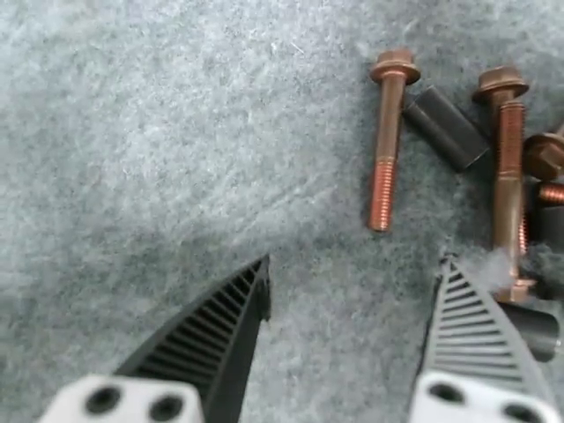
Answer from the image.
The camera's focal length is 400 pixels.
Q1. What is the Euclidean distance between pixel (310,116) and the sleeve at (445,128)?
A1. 2 inches

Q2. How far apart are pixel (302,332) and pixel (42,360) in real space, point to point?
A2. 4 inches

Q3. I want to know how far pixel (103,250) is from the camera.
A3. 7 inches

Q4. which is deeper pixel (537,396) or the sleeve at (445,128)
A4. the sleeve at (445,128)

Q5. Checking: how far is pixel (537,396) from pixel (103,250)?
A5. 6 inches

